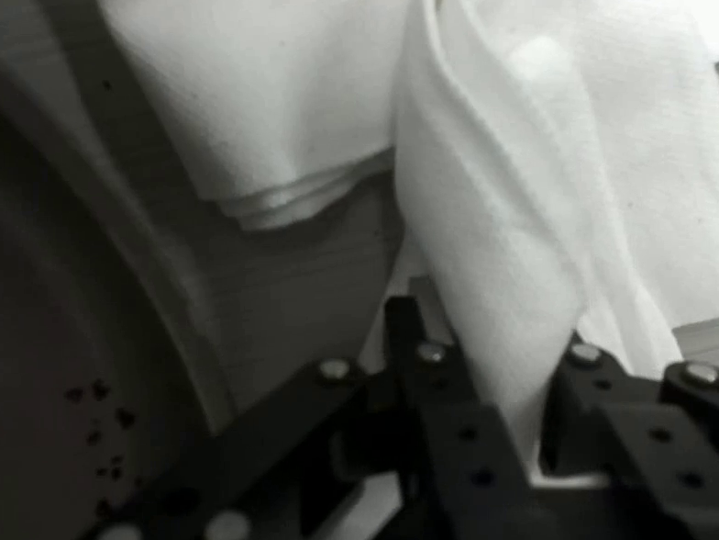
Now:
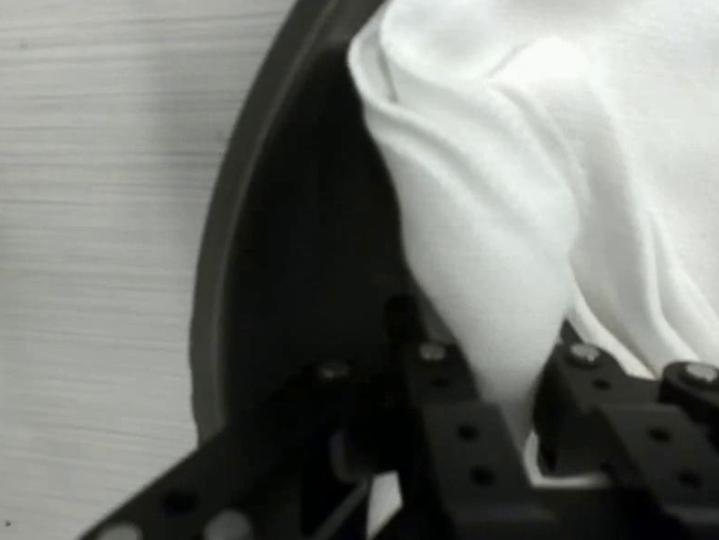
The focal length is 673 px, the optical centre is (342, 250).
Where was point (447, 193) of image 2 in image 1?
moved
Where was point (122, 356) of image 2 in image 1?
out of view
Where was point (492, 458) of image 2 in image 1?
on the gripper
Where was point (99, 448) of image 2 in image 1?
out of view
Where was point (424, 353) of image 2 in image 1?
on the gripper
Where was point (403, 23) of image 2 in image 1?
out of view
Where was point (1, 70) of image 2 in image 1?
out of view
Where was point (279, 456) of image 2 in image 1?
on the gripper
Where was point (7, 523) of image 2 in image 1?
out of view
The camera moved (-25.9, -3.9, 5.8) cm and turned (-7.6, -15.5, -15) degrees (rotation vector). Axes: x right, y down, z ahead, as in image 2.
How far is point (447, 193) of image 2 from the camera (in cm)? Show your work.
In image 1: it moved, so can't triangulate
Depth ~ 13.0 cm
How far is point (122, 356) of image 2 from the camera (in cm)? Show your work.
In image 1: out of view, so can't triangulate
Depth ~ 25.3 cm
